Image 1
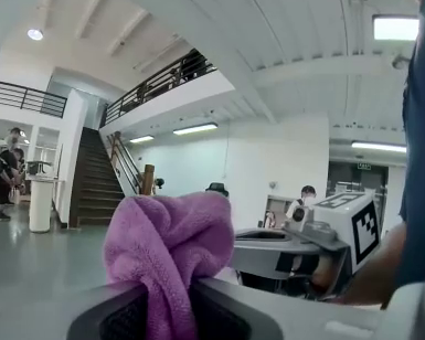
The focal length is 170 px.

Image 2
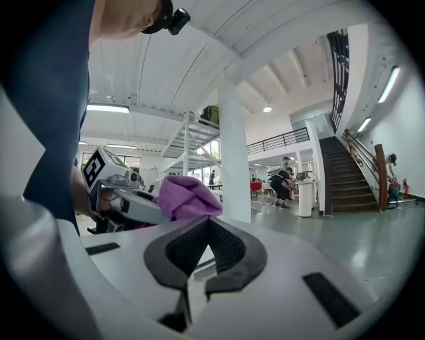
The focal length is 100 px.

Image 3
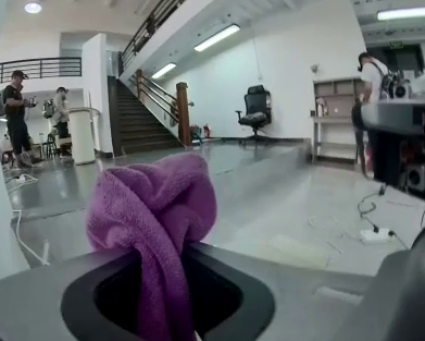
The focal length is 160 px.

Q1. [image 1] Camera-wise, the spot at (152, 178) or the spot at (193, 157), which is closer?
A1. spot at (152, 178)

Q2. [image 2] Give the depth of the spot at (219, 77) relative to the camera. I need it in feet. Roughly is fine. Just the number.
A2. 4

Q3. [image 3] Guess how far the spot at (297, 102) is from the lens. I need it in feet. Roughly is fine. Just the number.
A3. 9

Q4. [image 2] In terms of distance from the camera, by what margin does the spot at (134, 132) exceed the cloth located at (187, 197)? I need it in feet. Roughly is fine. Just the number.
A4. 9

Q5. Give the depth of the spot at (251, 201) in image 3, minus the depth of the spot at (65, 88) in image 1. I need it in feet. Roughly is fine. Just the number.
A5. -12

